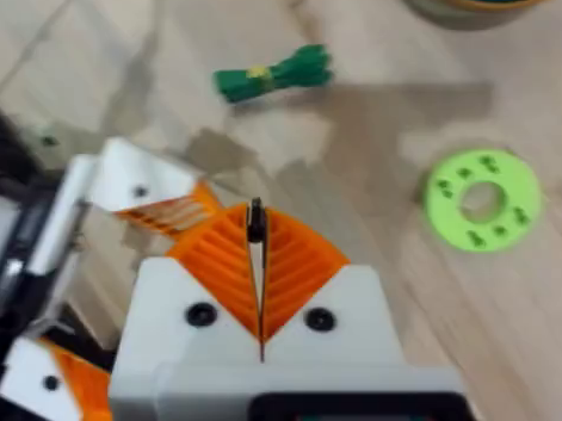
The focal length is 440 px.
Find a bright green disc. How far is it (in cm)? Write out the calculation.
Pixel: (475, 166)
Endpoints: (483, 150), (483, 251)
Apparent size = 251 − 150 = 101 px
Actual size ≈ 8.5 cm
Depth = focal length × actual size ÷ apparent size = 440 × 8.5 ÷ 101 = 37.0 cm
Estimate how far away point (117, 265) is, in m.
0.450
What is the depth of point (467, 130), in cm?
37.1
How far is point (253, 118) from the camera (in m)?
0.398
